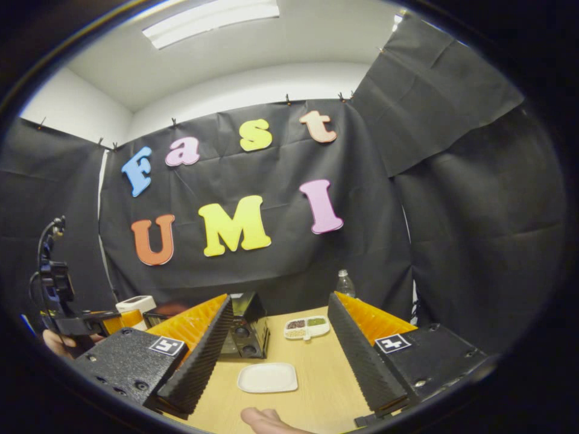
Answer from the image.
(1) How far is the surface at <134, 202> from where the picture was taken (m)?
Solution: ~0.93 meters.
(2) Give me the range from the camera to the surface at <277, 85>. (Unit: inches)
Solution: ~52 inches.
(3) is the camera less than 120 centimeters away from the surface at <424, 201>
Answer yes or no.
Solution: Yes.
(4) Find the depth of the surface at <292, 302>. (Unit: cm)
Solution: ~86 centimeters.
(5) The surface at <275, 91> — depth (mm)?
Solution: ~1311 millimeters.
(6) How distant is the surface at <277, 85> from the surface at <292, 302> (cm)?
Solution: ~185 centimeters.
